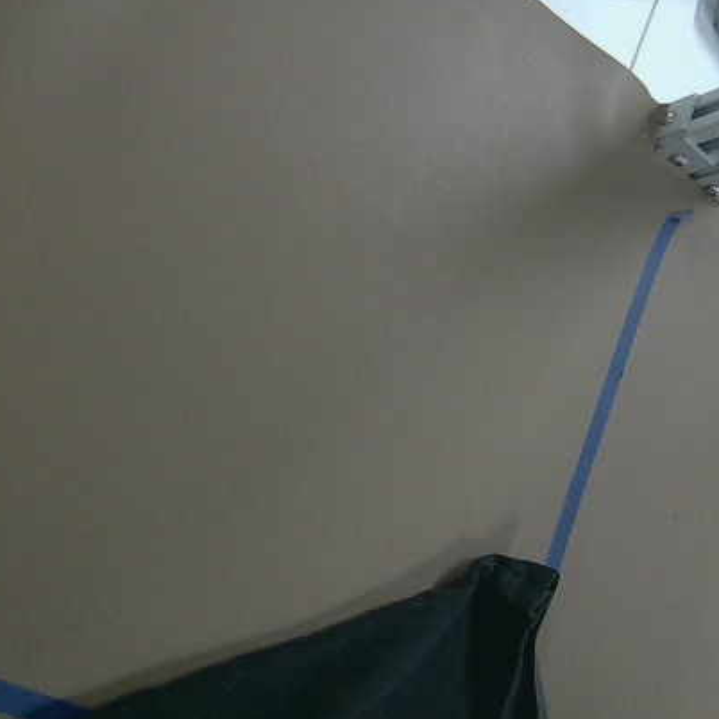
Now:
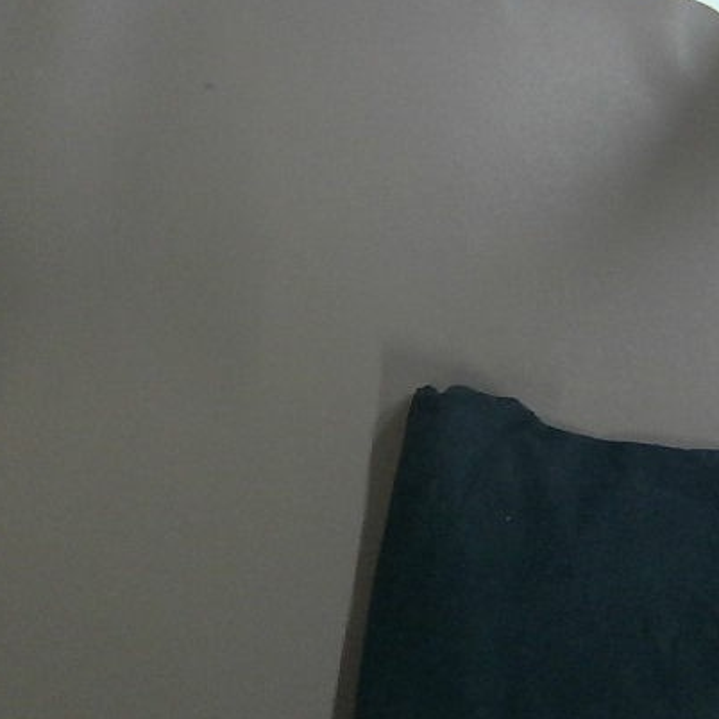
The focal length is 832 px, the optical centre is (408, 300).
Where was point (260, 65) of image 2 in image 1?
out of view
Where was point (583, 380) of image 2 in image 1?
[441, 352]
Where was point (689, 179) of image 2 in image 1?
[577, 220]
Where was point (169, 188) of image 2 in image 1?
[151, 67]
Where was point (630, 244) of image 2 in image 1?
[514, 255]
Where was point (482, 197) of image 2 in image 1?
[411, 174]
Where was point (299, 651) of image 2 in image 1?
[141, 497]
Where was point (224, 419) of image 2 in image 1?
[137, 284]
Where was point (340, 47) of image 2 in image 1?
out of view
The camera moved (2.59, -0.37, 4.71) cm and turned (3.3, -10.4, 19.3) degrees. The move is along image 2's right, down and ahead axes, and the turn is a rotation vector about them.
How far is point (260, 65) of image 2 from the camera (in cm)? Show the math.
In image 1: out of view, so can't triangulate
Estimated depth ≈ 34.5 cm
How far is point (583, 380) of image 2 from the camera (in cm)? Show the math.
In image 1: (441, 352)
Lens distortion: small
With the camera's turn undone = (441, 352) rotated by (-3.3, 10.4, -19.3) degrees = (617, 361)
Parallax in x = 617 - 583 = 34 px
Pixels from centre = 617 - 408 = 209 px
Depth = (focal length × move right - pixels from centre × move ahead) / parallax = (832 × 2.59 - 209 × 4.71) / 34 = (2154.88 - 984.39) / 34 = 1170.49 / 34 = 34.4 cm
